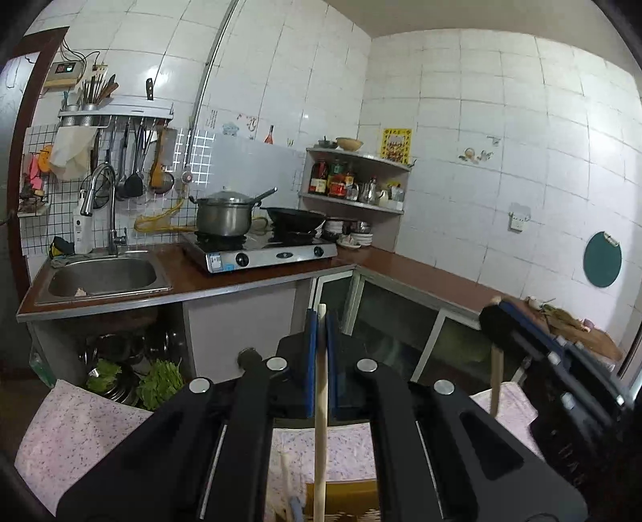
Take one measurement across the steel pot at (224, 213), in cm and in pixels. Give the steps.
Real span ≈ 18.1 cm
Edge pixels: (233, 191), (236, 236)
Span in the image = √((236 − 233)² + (236 − 191)²) = 45 px
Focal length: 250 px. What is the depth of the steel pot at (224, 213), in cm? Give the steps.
Distance = focal length × real span ÷ span in the image = 250 × 18.1 ÷ 45 = 100.6 cm
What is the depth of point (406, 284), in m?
1.147
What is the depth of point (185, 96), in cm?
91.0
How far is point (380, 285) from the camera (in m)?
1.252
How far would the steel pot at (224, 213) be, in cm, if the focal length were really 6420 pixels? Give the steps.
Distance = focal length × real span ÷ span in the image = 6420 × 18.1 ÷ 45 = 2582.3 cm
